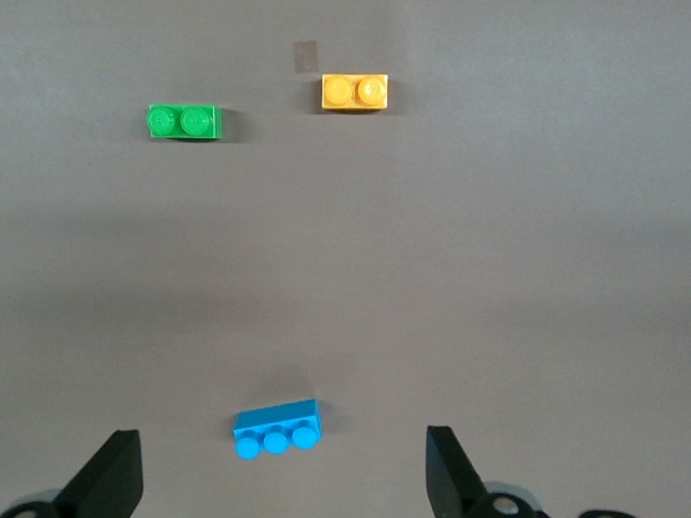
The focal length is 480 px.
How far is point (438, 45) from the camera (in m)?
0.48
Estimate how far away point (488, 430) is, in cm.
58.2
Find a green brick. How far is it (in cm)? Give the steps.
Position in the image: (169, 121)
Edge pixels: (147, 122), (220, 122)
Apparent size = 220 − 147 = 73 px
Physical size ≈ 6.8 cm
Depth = focal length × physical size ÷ apparent size = 480 × 6.8 ÷ 73 = 44.7 cm
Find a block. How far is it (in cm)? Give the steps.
Position in the image: (272, 428)
Edge pixels: (234, 437), (320, 422)
Apparent size = √((320 − 234)² + (437 − 422)²) = 87 px
Physical size ≈ 9.7 cm
Depth = focal length × physical size ÷ apparent size = 480 × 9.7 ÷ 87 = 53.5 cm
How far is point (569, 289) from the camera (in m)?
0.54
